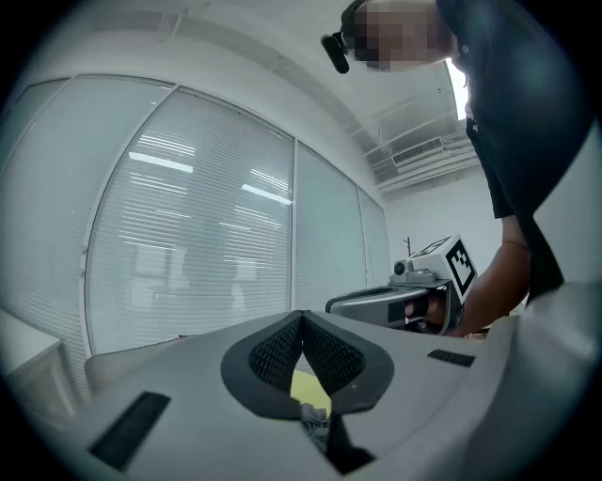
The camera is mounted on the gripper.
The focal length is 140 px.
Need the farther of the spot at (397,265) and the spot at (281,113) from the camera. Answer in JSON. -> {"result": "spot at (281,113)"}
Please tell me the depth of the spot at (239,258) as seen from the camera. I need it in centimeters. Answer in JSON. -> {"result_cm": 72.9}
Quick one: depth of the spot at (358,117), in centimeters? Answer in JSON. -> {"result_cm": 165.8}
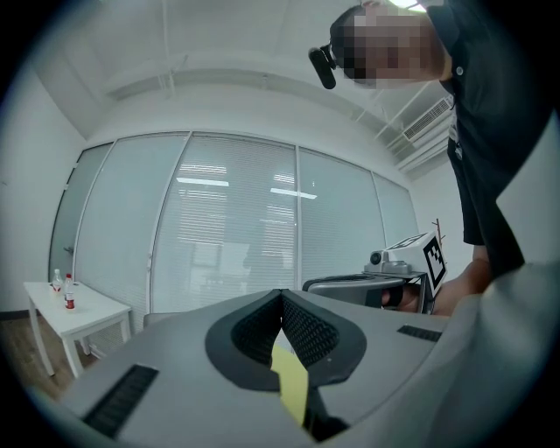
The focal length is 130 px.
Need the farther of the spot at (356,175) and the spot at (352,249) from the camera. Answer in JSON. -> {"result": "spot at (356,175)"}
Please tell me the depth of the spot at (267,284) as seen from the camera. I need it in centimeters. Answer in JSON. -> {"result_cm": 90.5}
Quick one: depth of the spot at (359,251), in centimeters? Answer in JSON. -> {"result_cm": 115.0}
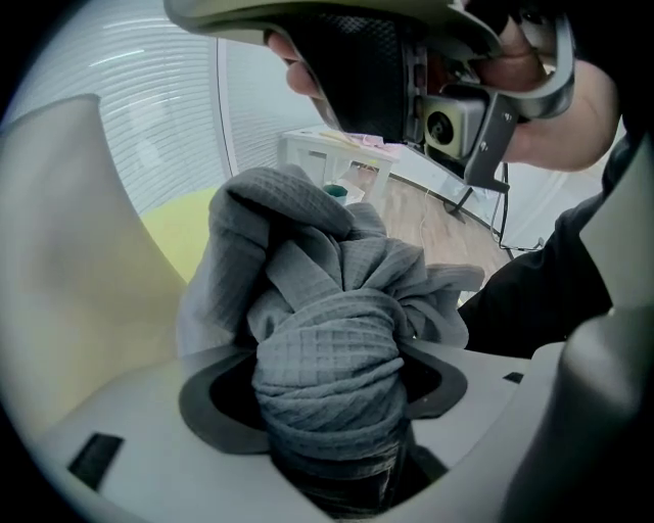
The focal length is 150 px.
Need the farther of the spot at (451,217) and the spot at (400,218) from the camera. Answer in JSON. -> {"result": "spot at (451,217)"}
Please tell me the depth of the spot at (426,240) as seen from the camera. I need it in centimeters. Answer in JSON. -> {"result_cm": 158.0}
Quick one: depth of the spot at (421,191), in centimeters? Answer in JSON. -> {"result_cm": 235.7}
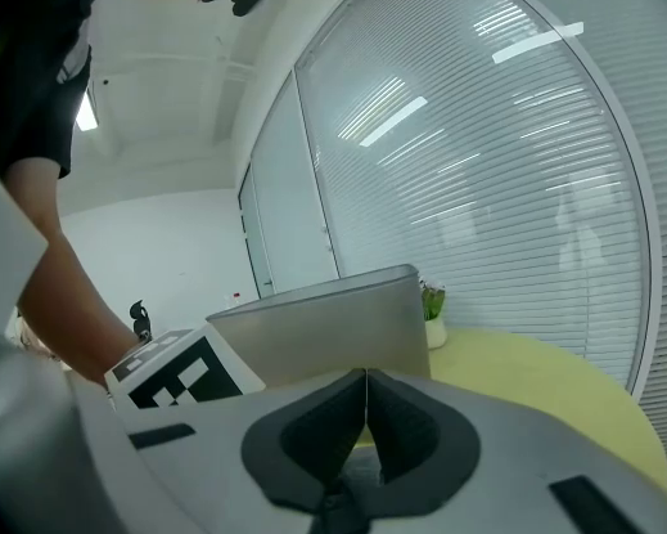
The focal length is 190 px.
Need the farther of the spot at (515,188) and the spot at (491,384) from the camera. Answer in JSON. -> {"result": "spot at (515,188)"}
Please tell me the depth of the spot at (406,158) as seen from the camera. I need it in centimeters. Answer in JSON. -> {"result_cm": 57.4}
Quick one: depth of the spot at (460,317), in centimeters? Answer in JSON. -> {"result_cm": 52.1}
